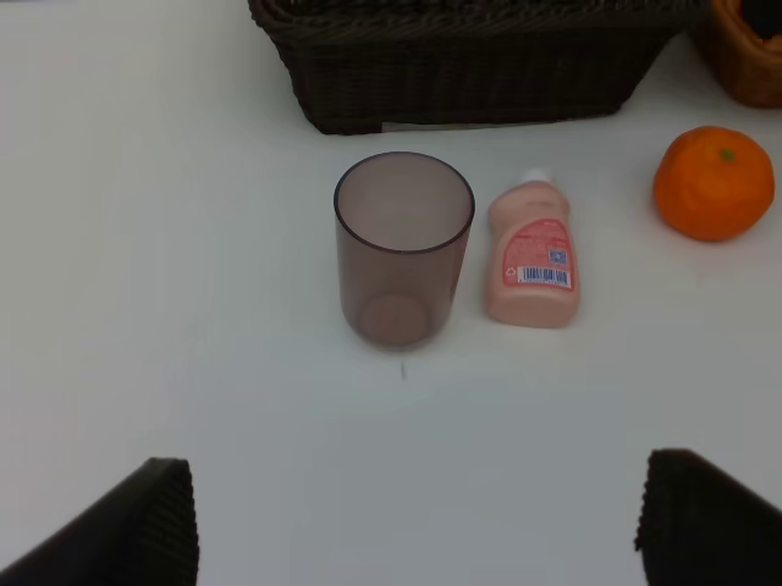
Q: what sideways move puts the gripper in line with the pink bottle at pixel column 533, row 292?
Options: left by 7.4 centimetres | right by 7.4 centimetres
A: right by 7.4 centimetres
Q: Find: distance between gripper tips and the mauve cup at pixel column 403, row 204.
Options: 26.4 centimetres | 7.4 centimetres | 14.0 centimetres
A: 26.4 centimetres
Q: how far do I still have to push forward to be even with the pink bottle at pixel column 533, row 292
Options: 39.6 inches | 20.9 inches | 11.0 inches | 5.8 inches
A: 11.0 inches
